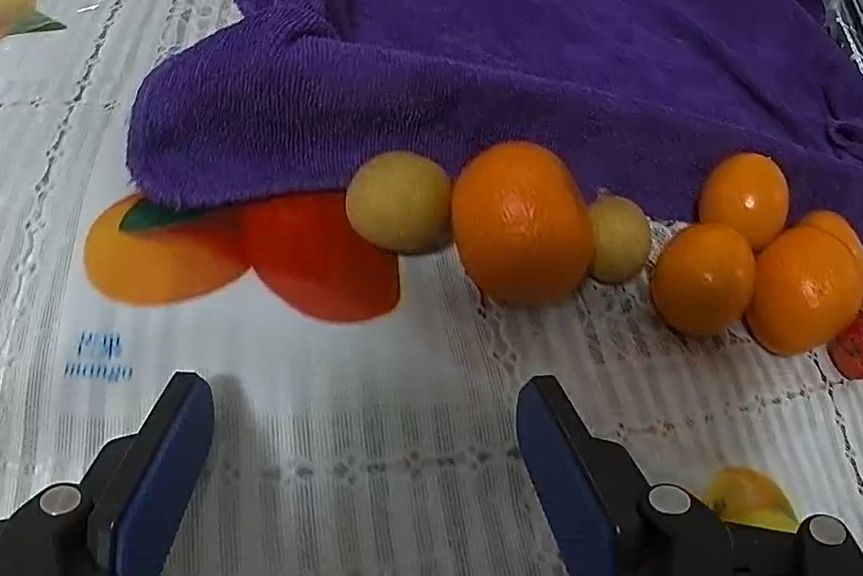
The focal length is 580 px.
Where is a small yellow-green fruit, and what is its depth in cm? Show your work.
Pixel: (400, 191)
Edges: (396, 253), (399, 151)
Apparent size = √((399 - 396)² + (253 - 151)²) = 102 px
True size ≈ 2.6 cm
Depth = focal length × true size / apparent size = 580 × 2.6 / 102 = 14.8 cm
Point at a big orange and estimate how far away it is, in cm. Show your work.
Pixel: (520, 221)
Edges: (497, 145), (543, 303)
Apparent size = √((543 - 497)² + (303 - 145)²) = 165 px
True size ≈ 4.1 cm
Depth = focal length × true size / apparent size = 580 × 4.1 / 165 = 14.4 cm
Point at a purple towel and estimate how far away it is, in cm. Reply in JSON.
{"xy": [425, 16], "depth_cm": 23.7}
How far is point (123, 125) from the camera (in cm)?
17.4
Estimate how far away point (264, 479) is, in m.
0.11
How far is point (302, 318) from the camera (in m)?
0.14
